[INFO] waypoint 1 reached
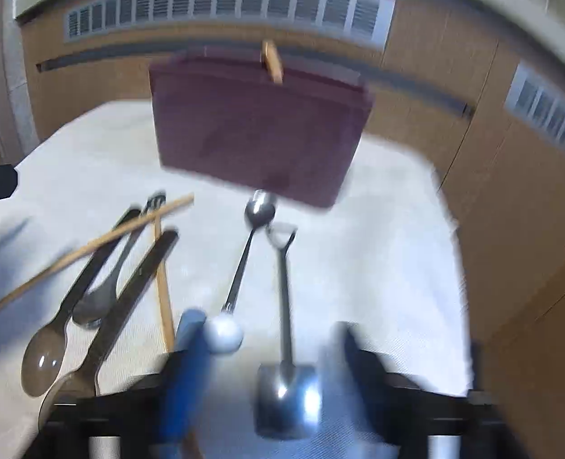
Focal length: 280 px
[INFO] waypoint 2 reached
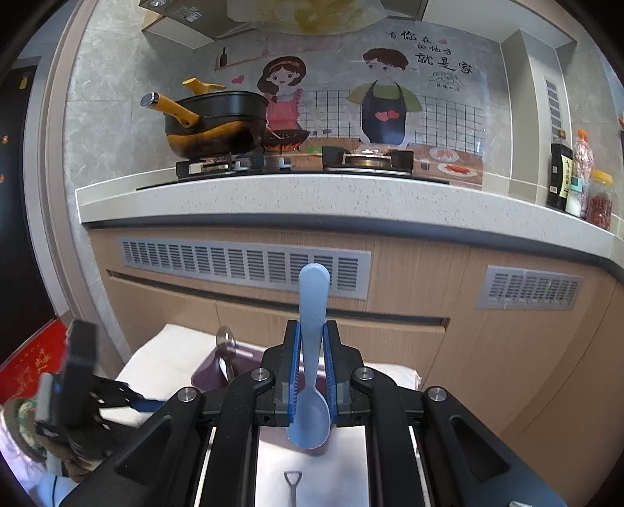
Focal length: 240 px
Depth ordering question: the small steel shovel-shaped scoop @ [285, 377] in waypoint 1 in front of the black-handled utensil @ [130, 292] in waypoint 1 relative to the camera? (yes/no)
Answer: Yes.
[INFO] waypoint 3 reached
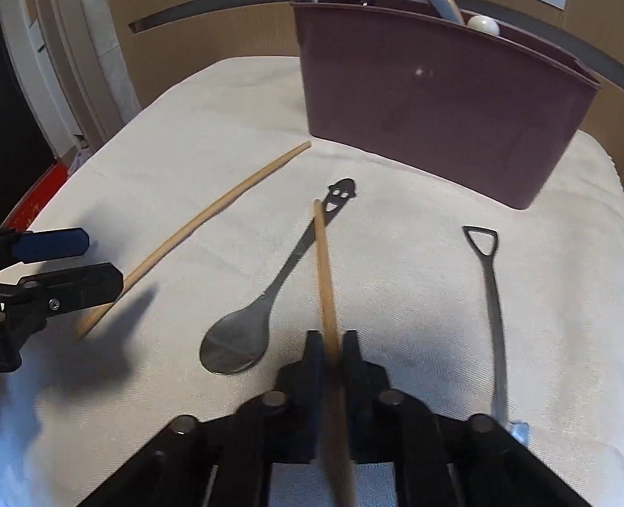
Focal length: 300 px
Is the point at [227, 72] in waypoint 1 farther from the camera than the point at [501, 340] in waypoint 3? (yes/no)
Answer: Yes.
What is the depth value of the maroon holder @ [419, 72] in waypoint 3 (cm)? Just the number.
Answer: 13.4
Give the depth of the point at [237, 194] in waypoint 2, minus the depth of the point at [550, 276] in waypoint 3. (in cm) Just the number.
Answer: 19.6
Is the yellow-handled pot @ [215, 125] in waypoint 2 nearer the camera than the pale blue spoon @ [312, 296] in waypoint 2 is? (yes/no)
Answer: No.
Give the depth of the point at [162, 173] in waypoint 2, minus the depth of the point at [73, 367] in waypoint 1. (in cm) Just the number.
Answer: 65.8
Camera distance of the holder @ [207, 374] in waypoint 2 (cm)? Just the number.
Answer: 28.2
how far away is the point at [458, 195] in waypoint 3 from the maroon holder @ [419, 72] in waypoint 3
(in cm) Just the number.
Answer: 8.2
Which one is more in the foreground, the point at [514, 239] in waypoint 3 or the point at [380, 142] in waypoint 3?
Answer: point at [514, 239] in waypoint 3
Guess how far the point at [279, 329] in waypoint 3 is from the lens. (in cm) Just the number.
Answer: 13.3
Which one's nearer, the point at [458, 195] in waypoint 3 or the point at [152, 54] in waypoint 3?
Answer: point at [458, 195] in waypoint 3
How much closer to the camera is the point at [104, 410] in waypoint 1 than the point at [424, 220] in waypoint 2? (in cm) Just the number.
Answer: 22.7
